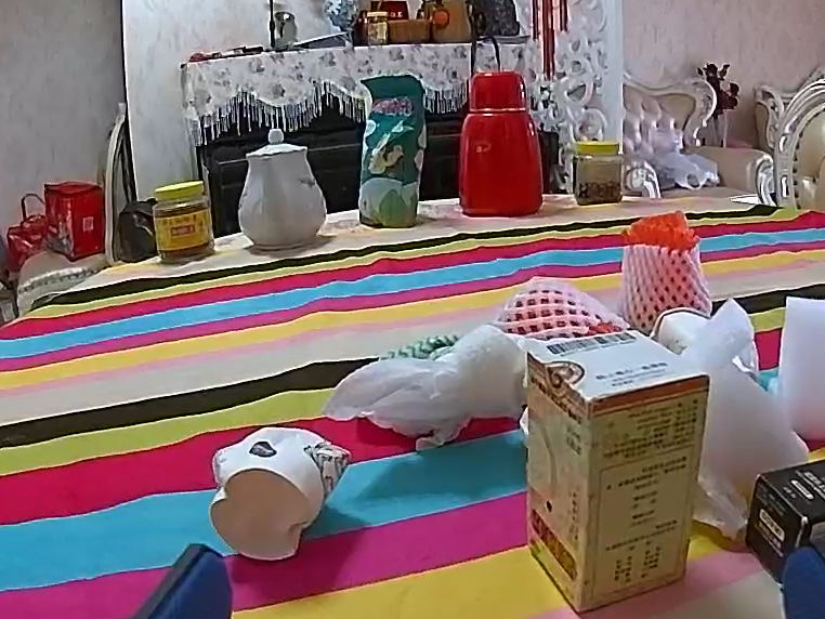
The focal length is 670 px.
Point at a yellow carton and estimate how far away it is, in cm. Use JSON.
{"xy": [615, 475], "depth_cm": 23.2}
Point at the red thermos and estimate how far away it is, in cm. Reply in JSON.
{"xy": [501, 161], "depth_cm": 102.8}
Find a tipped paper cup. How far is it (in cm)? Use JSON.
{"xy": [274, 491], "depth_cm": 27.3}
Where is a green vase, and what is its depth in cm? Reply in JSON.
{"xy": [393, 161], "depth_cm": 97.5}
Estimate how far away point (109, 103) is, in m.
2.943
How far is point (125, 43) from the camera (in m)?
2.238
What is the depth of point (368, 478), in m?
0.355
